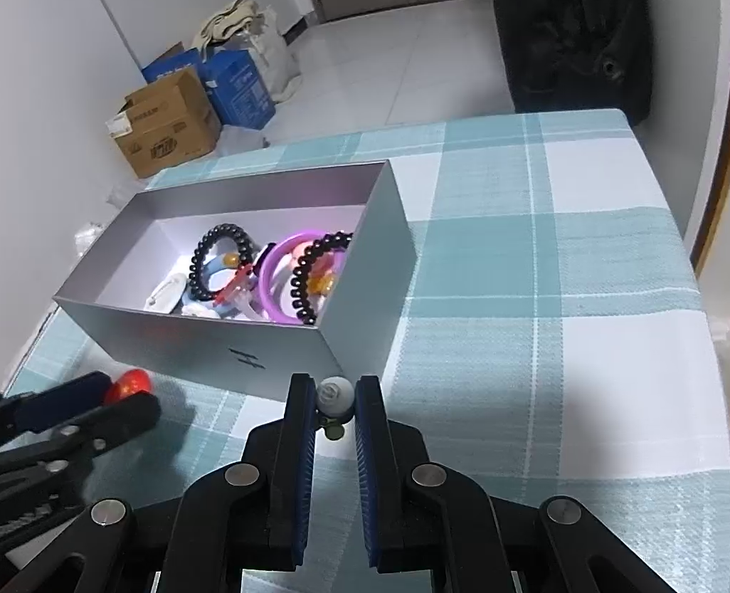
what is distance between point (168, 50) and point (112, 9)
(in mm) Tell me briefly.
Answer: The distance of point (168, 50) from point (112, 9) is about 292 millimeters.
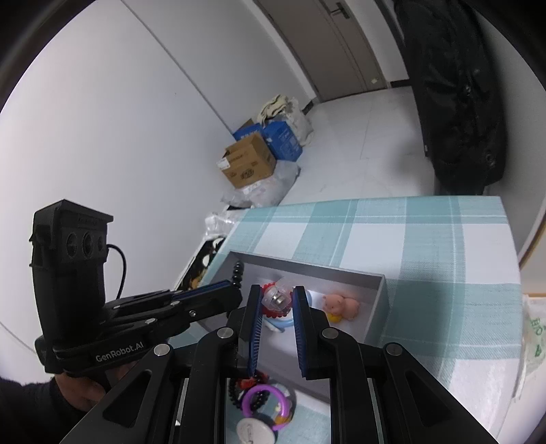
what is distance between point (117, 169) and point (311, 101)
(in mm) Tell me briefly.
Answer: The distance of point (117, 169) from point (311, 101) is about 2212 millimeters.
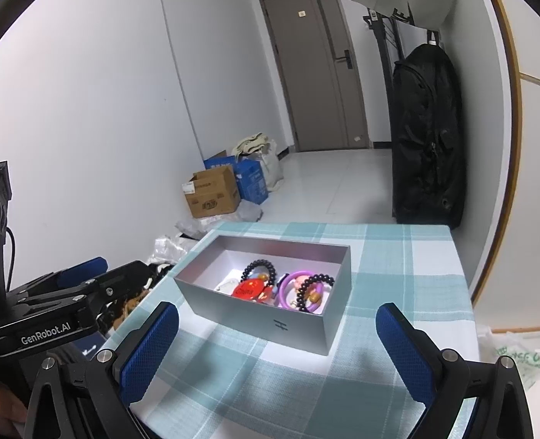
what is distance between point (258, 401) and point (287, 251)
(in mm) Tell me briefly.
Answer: The distance of point (258, 401) from point (287, 251) is about 172 millimeters.
